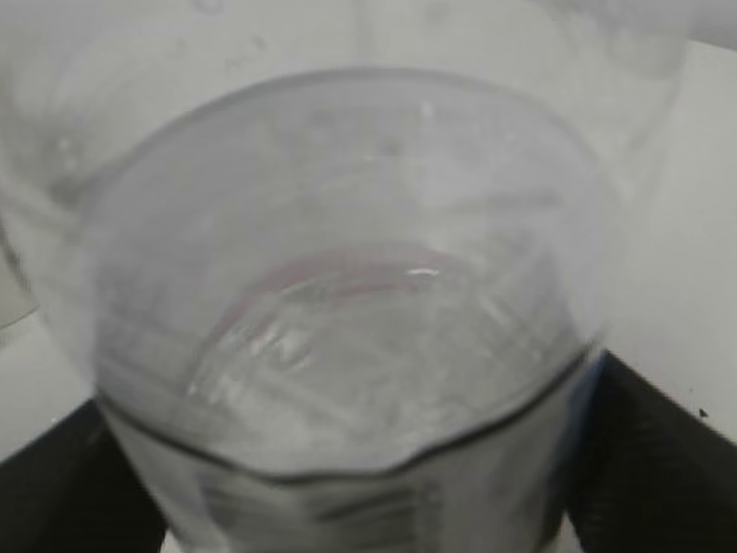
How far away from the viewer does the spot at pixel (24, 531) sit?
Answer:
Approximately 7.1cm.
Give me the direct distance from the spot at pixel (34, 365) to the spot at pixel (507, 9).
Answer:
Approximately 31.1cm.
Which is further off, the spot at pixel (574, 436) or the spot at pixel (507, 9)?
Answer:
The spot at pixel (507, 9).
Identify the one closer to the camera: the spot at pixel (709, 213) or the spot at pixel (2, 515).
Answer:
The spot at pixel (2, 515).
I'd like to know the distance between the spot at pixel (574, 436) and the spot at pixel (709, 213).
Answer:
Approximately 18.5cm.
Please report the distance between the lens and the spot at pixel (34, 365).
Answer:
Approximately 23.6cm.
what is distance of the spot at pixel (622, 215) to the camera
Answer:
Approximately 26.3cm.
